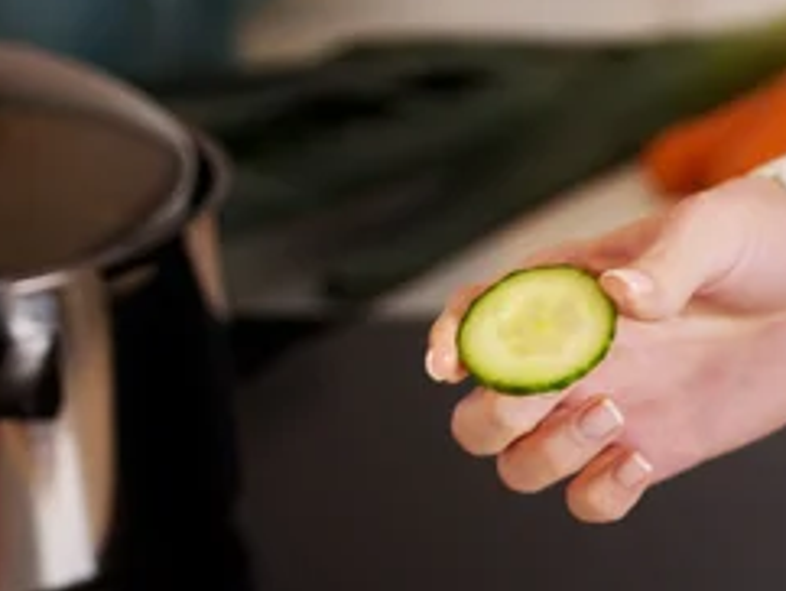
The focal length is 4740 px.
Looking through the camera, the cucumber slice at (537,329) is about 4.7 feet away.
